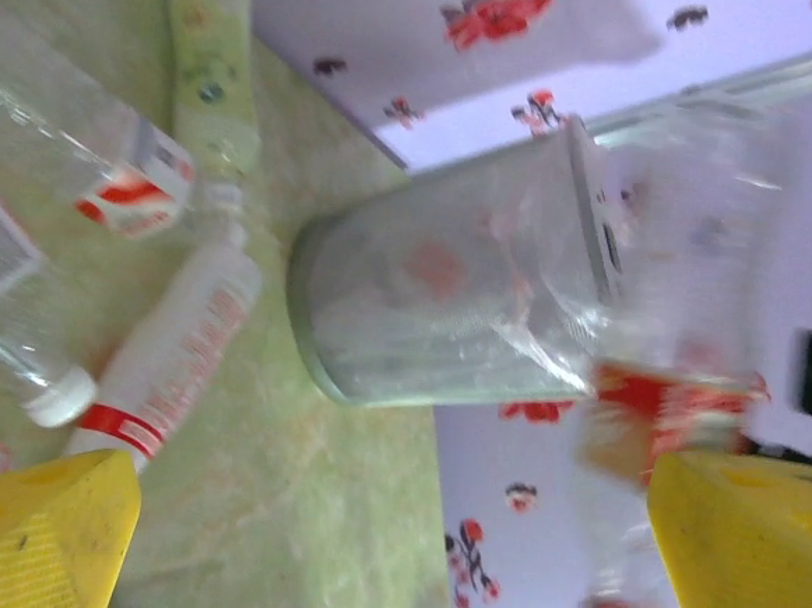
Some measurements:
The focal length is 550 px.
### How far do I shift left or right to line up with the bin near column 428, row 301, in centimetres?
right by 2.8

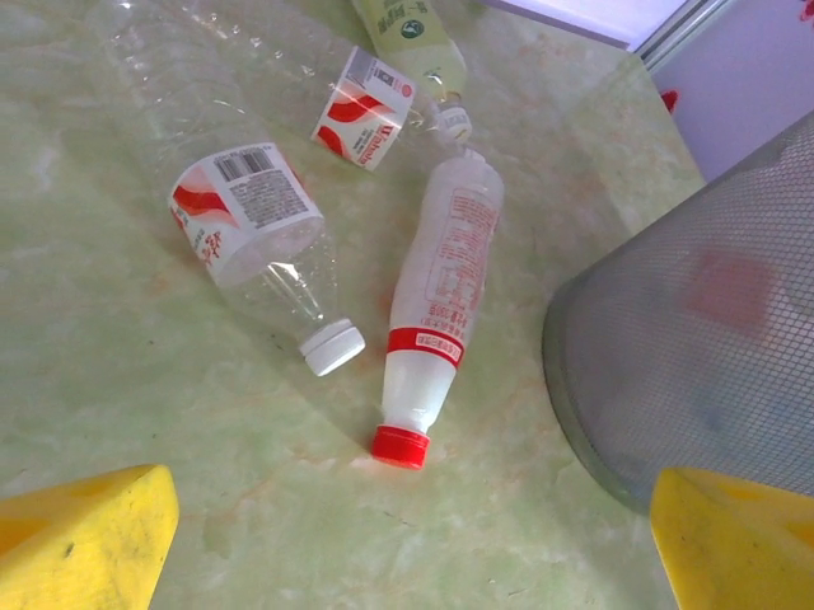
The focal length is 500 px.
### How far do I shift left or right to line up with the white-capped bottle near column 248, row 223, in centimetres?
left by 8.1

